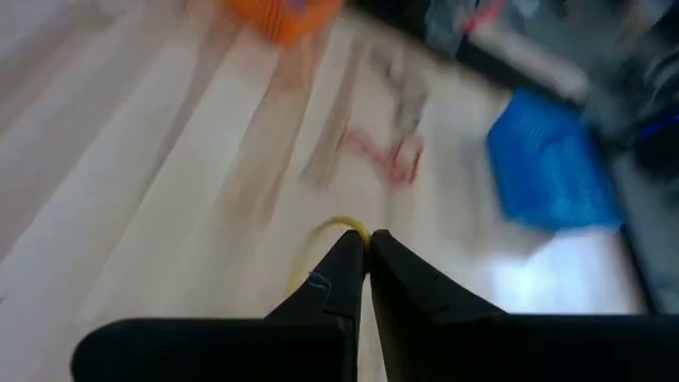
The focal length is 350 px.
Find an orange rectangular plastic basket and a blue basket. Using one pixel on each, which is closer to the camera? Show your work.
Orange rectangular plastic basket: pixel (286, 19), depth: about 32.2 cm
Blue basket: pixel (550, 131), depth: about 44.7 cm
Comparison: 32.2 < 44.7
Closer: orange rectangular plastic basket
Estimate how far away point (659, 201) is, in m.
2.495
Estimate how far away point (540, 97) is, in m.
0.533
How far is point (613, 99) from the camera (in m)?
2.949
